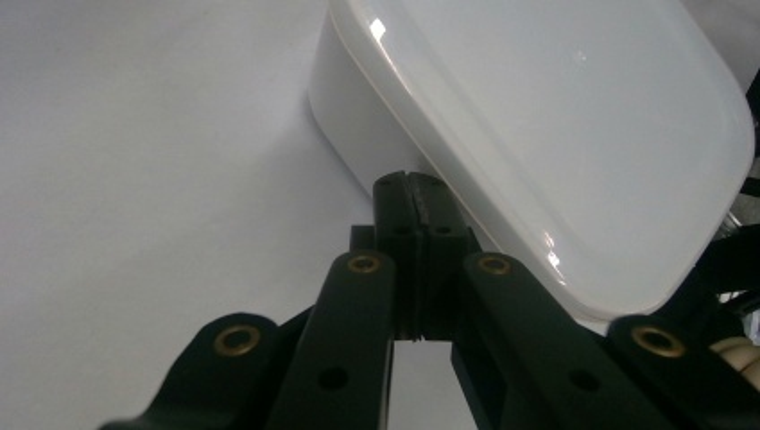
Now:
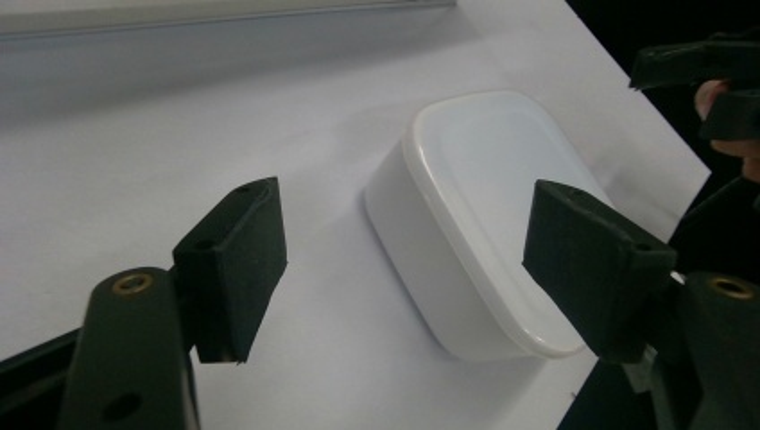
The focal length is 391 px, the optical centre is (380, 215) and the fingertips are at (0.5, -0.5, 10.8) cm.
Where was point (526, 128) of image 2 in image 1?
out of view
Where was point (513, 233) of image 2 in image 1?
[543, 124]
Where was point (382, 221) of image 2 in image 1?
[338, 133]
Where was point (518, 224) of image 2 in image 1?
[548, 110]
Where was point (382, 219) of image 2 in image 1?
[336, 130]
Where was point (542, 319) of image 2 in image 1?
[590, 260]
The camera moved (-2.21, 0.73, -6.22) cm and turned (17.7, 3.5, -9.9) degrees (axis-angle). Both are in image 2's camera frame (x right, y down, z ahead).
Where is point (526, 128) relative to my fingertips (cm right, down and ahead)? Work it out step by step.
In image 1: out of view, so can't triangulate
Depth ≈ 20.7 cm
Right of the camera = (x − centre x) × depth ÷ focal length = (526 − 380) × 20.7 ÷ 391 = 7.7 cm
Down from the camera = (y − centre y) × depth ÷ focal length = (128 − 215) × 20.7 ÷ 391 = -4.6 cm
Offset = (right, down, depth) − fingertips = (7.7, -4.6, 20.7) − (0.5, -0.5, 10.8) = (7.2, -4.1, 9.9) cm
Between the fingers? no
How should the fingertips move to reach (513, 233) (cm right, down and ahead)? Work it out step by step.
In image 1: (543, 124)
Lens distortion: small
With the camera's turn undone = (543, 124) rotated by (-17.7, -3.5, 9.9) degrees = (516, 273)
Shift in y = 273 − 233 = 40 px
Pixels from centre = 273 − 215 = 58 px
Depth = (focal length × move down − pixels from centre × move ahead) ÷ shift = (391 × 0.73 − 58 × (-6.22)) ÷ 40 = (285.43 − (-360.76)) ÷ 40 = 646.19 ÷ 40 = 16.2 cm
Right of the camera = (x − centre x) × depth ÷ focal length = (513 − 380) × 16.2 ÷ 391 = 5.5 cm
Down from the camera = (y − centre y) × depth ÷ focal length = (233 − 215) × 16.2 ÷ 391 = 0.7 cm
Offset = (right, down, depth) − fingertips = (5.5, 0.7, 16.2) − (0.5, -0.5, 10.8) = (5.0, 1.2, 5.4) cm
Between the fingers? no
